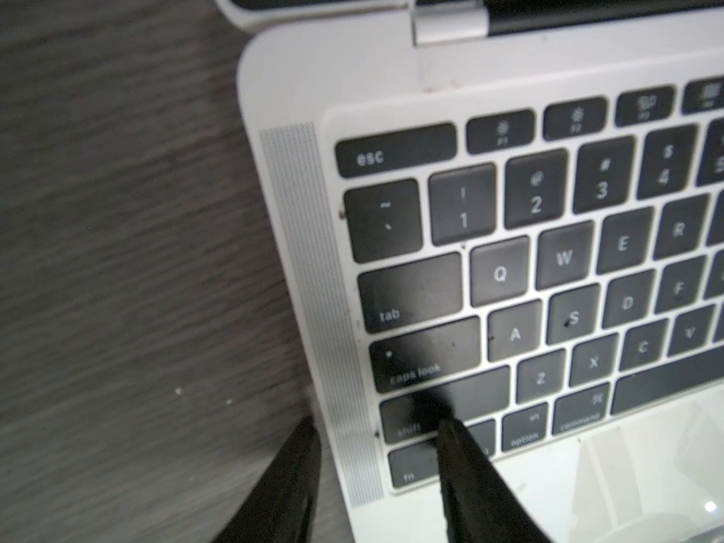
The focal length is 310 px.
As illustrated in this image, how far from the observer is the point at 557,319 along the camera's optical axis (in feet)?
0.284

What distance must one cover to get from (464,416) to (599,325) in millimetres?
48

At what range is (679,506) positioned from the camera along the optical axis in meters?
0.140

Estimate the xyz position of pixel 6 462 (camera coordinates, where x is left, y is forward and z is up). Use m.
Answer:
(0.085, 0.080, -0.043)

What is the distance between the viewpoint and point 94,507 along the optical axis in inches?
3.49

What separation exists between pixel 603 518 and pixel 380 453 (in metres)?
0.114

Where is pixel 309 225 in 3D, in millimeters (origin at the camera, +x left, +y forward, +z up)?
(11, 66, 9)

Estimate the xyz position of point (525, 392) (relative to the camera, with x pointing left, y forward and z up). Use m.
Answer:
(-0.050, 0.094, -0.035)

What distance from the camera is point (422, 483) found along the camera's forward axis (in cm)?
10.1

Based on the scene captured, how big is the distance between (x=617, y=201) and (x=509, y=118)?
38mm

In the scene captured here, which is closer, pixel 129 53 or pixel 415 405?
pixel 129 53

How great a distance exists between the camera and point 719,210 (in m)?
0.083

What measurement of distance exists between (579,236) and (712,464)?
142 mm

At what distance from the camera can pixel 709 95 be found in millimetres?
70

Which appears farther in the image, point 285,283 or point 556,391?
point 556,391

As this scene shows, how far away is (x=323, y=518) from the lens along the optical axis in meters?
0.106

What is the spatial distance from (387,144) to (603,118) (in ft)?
0.166

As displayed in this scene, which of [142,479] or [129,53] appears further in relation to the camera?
[142,479]

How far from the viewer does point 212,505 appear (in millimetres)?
96

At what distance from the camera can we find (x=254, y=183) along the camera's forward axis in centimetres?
6.6
